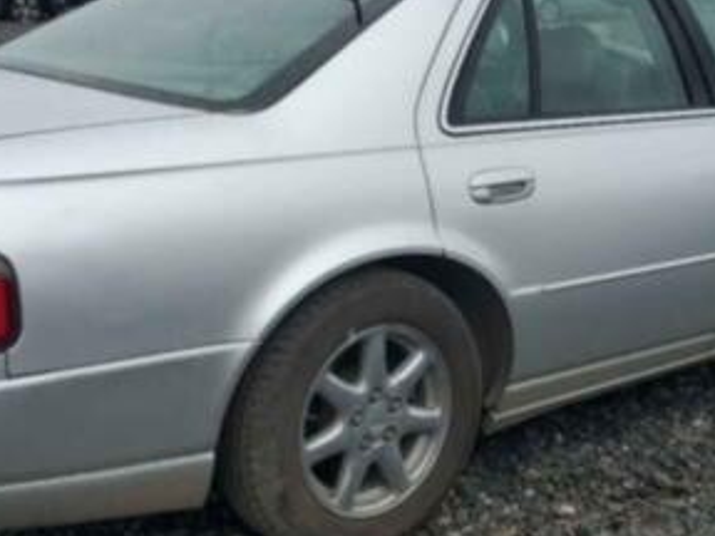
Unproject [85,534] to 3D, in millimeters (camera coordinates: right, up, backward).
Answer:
(-678, -664, -3069)

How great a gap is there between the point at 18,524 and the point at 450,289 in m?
1.15

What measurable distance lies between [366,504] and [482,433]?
0.48 m

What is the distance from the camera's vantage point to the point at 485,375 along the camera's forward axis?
3.15 metres

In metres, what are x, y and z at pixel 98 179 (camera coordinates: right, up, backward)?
(-0.52, 0.18, -2.43)

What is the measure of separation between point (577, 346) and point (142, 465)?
1250mm

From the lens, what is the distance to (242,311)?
8.41ft

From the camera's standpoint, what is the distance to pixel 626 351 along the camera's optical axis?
3.37 m

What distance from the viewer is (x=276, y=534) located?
2782 mm

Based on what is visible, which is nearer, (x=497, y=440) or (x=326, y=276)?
(x=326, y=276)

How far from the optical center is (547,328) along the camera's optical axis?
313 cm

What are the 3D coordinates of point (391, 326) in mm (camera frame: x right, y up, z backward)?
(78, -135, -2814)

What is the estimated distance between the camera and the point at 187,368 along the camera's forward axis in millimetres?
2531

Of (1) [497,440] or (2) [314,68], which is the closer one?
(2) [314,68]

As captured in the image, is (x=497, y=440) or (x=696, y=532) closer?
(x=696, y=532)

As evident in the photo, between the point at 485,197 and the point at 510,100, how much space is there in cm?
31

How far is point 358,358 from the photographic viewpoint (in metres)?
2.83

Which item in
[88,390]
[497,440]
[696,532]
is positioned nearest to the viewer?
[88,390]

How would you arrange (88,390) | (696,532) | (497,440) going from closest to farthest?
(88,390) < (696,532) < (497,440)

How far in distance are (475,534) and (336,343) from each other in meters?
0.73

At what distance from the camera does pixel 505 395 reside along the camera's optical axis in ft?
10.4

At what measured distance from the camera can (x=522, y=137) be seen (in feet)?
10.0

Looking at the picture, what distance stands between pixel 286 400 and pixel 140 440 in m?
0.33
